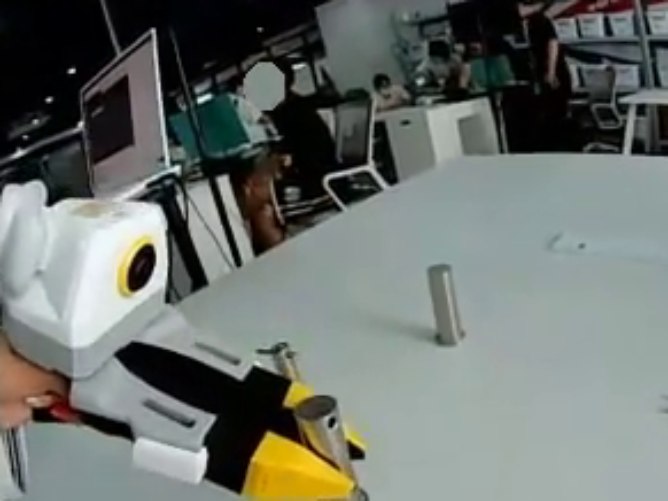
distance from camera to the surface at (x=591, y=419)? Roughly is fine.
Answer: ~26 cm
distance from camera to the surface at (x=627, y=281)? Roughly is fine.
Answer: ~41 cm
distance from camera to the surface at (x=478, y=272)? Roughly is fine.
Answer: ~52 cm
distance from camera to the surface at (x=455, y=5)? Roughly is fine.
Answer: ~382 cm
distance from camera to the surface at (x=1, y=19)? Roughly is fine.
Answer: ~342 cm
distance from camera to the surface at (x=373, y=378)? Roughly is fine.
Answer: ~37 cm
